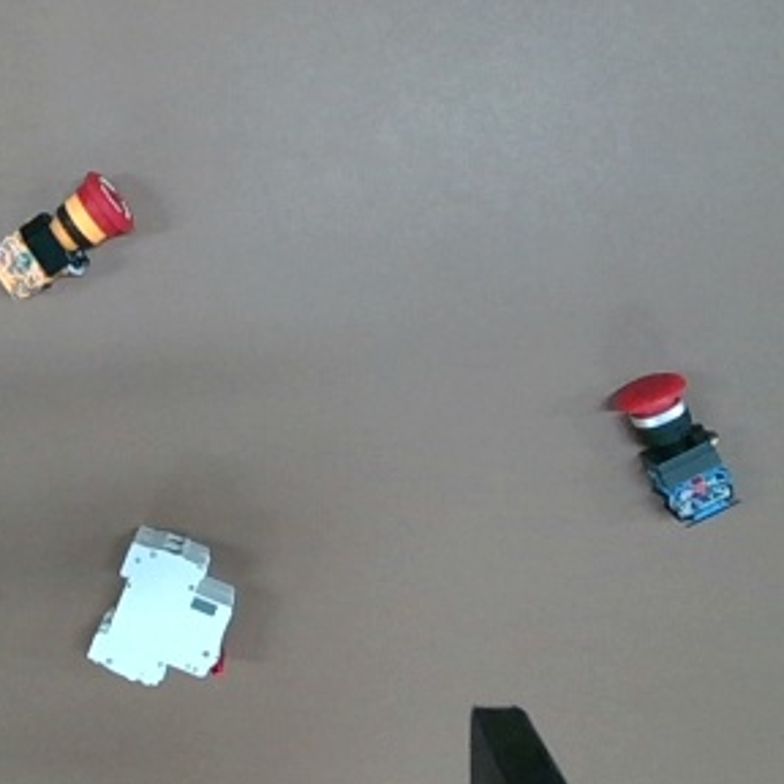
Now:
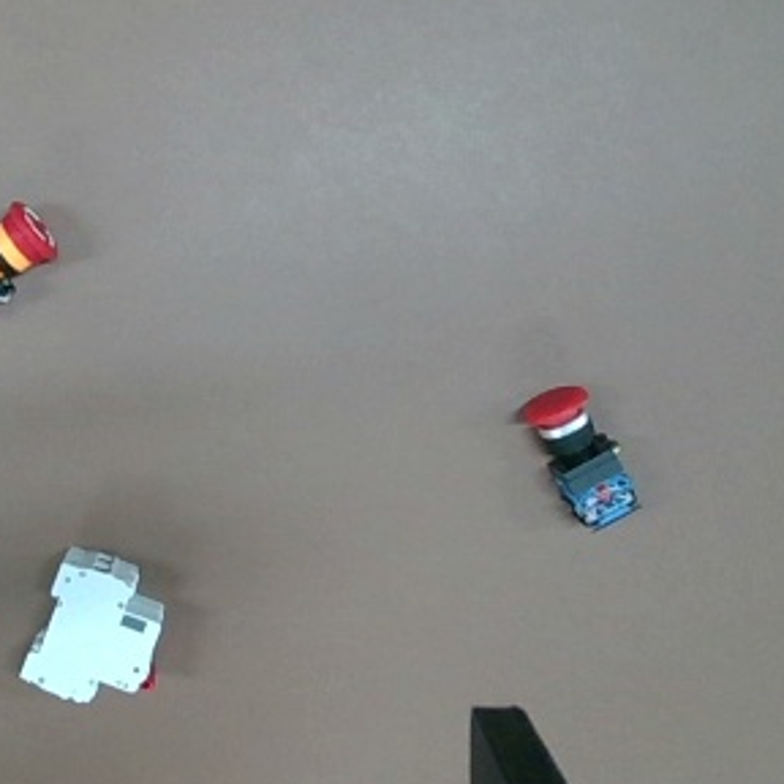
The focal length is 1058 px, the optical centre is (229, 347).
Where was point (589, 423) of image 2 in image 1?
[686, 412]
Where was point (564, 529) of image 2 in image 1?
[657, 522]
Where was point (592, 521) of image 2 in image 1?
[686, 515]
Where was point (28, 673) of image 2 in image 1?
[96, 653]
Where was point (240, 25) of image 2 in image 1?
out of view
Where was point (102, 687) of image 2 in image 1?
[170, 670]
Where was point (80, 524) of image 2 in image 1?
[151, 503]
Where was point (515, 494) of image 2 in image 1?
[606, 484]
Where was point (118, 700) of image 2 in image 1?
[187, 684]
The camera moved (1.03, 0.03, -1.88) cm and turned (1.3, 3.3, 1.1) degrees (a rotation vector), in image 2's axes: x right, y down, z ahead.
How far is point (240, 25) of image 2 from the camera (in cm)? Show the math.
Same point in image 1: out of view, so can't triangulate
Estimated depth ≈ 59.7 cm
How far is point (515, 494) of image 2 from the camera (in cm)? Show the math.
Same point in image 1: (606, 484)
Lens distortion: small
Without the rotation = (606, 484) rotated by (-1.3, -3.3, -1.1) degrees = (542, 499)
Shift in x = 542 - 515 = 27 px
Pixels from centre = 542 - 229 = 313 px
Depth = (focal length × move right - pixels from centre × move ahead) / shift = (1058 × 1.03 - 313 × (-1.88)) / 27 = (1089.74 - (-588.44)) / 27 = 1678.18 / 27 = 62.2 cm
